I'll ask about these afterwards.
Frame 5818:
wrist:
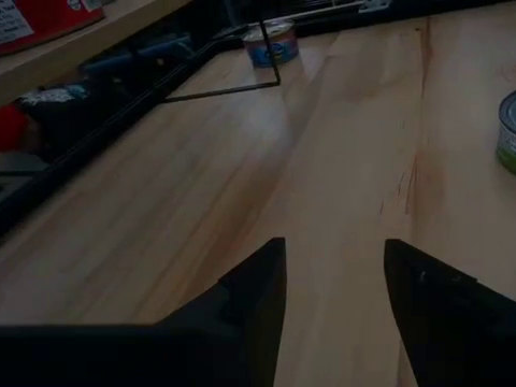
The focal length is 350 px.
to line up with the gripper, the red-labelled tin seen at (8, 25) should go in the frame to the right.
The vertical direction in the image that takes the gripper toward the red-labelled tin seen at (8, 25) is up.
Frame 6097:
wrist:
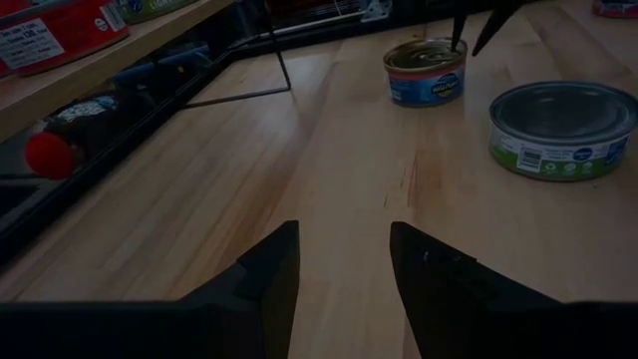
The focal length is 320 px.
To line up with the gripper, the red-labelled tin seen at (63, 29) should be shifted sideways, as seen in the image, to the right.
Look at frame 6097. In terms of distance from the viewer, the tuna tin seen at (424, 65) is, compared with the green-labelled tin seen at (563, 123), farther.
